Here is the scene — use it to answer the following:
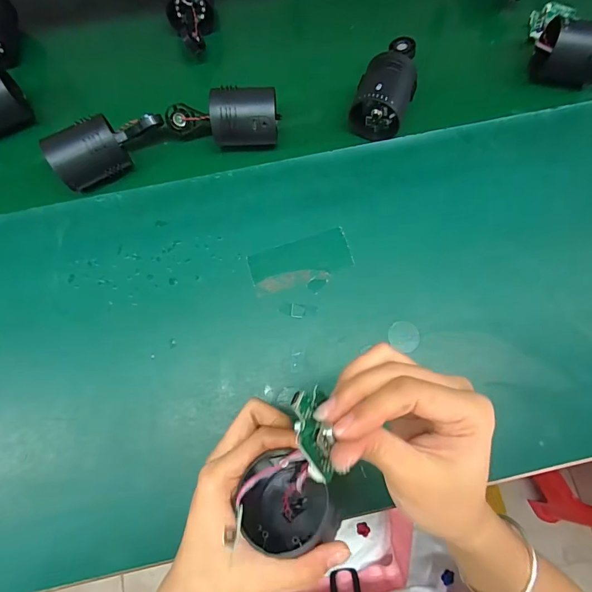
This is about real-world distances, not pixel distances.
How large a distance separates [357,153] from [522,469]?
1.099 ft

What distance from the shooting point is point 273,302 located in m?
0.358

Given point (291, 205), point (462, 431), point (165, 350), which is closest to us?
point (462, 431)

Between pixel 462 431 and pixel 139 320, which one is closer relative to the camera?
pixel 462 431

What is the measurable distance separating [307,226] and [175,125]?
17.8 centimetres

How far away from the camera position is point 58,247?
1.234ft

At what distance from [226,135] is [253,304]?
0.178 m

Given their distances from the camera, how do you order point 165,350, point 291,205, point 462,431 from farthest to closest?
1. point 291,205
2. point 165,350
3. point 462,431

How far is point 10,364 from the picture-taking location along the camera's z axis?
344mm

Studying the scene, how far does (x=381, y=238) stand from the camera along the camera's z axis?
38.2cm

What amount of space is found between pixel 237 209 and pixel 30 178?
31.3 centimetres

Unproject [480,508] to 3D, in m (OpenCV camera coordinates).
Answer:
(0.099, 0.114, 0.200)

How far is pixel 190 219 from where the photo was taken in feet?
1.266

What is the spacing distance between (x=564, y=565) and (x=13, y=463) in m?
1.212

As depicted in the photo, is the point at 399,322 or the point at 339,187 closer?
the point at 399,322

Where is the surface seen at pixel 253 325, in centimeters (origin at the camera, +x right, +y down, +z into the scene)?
(-4.1, 2.8, 35.4)

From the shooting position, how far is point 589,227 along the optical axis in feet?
1.270

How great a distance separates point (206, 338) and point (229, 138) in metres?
0.206

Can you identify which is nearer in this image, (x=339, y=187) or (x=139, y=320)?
(x=139, y=320)

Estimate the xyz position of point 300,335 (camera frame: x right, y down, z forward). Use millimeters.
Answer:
(4, 37, 350)

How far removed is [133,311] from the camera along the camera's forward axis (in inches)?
14.05

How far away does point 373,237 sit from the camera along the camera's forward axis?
381mm

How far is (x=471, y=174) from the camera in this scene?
40.0 centimetres
